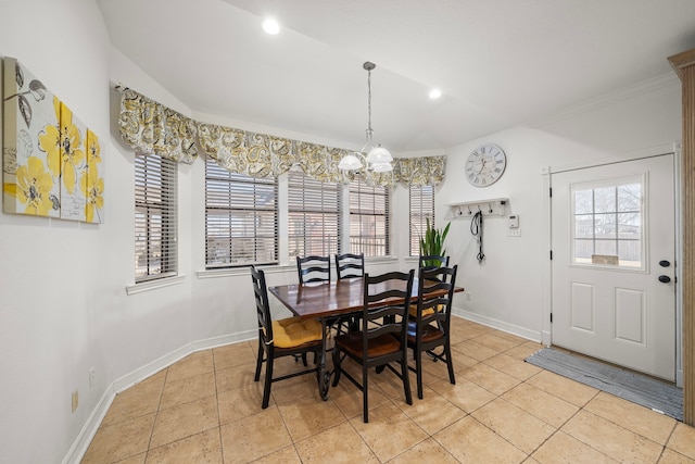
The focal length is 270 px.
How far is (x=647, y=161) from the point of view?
7.89 feet

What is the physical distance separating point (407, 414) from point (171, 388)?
1972 millimetres

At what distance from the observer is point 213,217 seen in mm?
3162

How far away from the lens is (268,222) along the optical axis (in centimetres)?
351

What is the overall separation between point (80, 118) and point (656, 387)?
479 centimetres

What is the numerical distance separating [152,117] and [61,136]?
116cm

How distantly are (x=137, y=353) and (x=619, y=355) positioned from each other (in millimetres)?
4523

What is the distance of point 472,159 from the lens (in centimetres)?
390

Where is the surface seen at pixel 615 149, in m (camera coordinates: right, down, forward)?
(2.60, -0.80, 2.59)

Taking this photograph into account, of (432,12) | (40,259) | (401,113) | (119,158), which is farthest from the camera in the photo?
(401,113)

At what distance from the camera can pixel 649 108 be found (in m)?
2.39

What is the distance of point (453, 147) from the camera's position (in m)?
4.19

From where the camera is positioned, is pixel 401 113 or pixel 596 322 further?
pixel 401 113

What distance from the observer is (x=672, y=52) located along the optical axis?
1.97 metres

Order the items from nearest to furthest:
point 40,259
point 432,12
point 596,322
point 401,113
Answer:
point 40,259 → point 432,12 → point 596,322 → point 401,113

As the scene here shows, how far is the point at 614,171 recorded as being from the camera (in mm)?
2596

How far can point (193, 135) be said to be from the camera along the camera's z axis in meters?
2.91

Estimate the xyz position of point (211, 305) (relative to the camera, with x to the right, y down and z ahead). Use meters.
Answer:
(-1.58, 0.86, 3.08)

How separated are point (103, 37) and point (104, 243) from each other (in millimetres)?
1574

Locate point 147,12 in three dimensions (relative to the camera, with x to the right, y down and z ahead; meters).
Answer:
(-1.45, -1.59, 1.93)

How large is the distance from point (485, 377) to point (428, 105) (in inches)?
119

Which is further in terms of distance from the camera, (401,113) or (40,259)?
(401,113)

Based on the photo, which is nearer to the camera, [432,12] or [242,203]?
[432,12]
